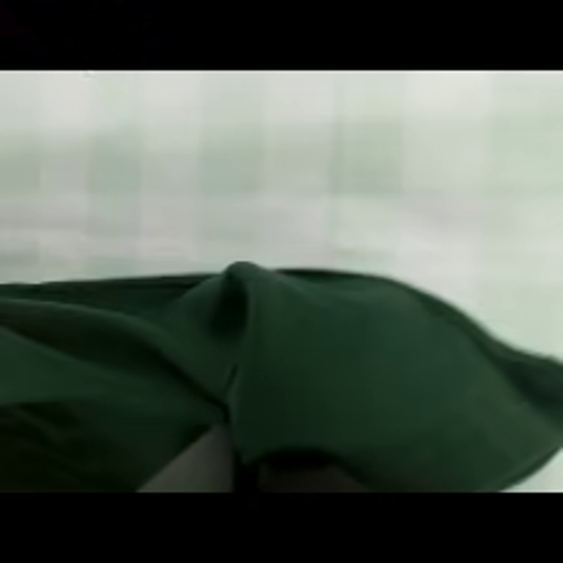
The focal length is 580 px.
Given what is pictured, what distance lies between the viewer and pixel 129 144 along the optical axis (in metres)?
0.365

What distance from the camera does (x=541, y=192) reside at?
11.34 inches

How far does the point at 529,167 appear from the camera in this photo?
0.952 feet

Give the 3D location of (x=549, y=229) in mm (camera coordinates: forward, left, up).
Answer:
(286, -151, 41)

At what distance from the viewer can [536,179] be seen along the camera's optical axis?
0.289 m

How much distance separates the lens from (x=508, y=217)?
292 mm

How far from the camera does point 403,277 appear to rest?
31.3 cm

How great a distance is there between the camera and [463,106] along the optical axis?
301 millimetres

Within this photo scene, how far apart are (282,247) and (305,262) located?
0.053 feet

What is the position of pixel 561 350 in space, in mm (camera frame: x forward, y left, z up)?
(289, -158, -19)

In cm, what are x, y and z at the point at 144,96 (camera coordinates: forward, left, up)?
(36.2, 6.3, 13.6)

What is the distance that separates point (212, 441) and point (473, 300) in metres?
0.192

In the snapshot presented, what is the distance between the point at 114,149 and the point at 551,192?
0.830 feet

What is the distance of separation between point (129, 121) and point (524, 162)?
0.231 m

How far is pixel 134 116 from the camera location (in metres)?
0.364

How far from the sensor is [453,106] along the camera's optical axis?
303mm
